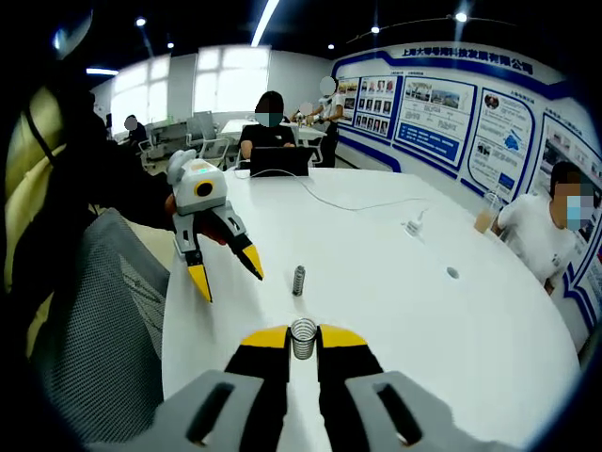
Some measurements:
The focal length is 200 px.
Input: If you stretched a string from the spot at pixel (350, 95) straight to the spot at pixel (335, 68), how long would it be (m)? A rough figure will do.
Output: ~1.2 m
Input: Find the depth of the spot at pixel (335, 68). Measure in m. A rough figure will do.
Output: ~3.5 m
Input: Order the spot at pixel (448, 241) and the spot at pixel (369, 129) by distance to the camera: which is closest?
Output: the spot at pixel (448, 241)
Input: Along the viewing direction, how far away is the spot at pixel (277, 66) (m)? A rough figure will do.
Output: ~3.3 m
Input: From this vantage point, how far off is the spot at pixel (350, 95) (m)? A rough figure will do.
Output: ~3.2 m
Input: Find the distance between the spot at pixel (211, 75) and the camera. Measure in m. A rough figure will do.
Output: ~2.9 m
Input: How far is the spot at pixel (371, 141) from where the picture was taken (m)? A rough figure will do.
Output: ~3.0 m
